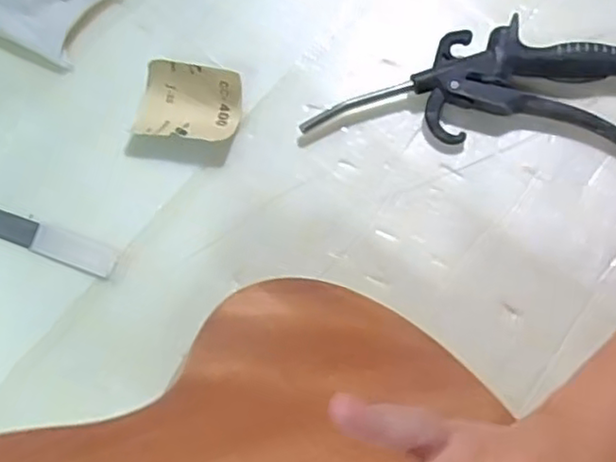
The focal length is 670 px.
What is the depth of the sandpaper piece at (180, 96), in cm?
47.8
